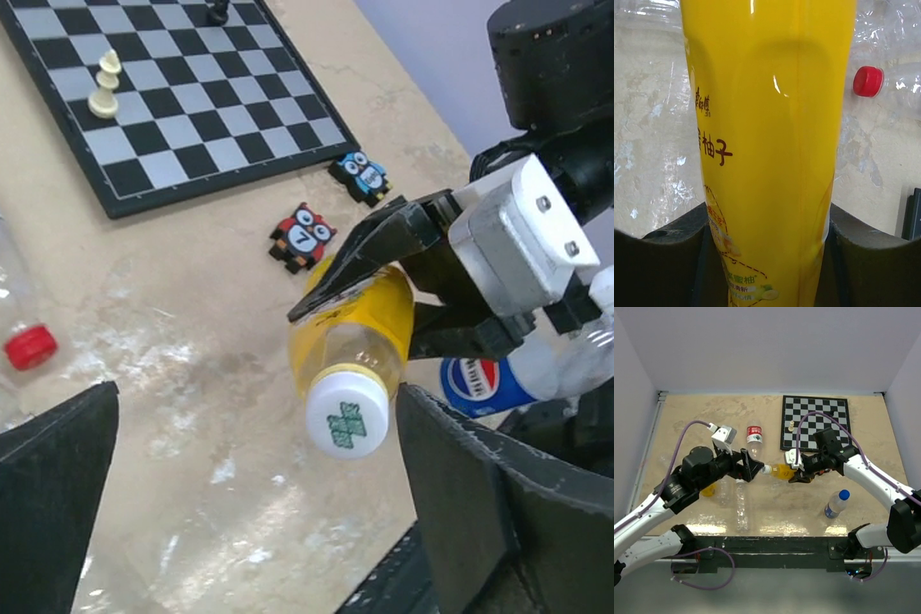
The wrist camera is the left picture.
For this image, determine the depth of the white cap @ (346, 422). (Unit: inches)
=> 6.9 in
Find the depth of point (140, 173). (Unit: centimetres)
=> 43.9 cm
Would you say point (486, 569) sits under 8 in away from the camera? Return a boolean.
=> true
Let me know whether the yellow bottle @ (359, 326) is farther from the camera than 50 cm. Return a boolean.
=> false
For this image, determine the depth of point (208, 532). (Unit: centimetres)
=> 36.8 cm
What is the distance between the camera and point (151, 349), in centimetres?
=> 40.2 cm
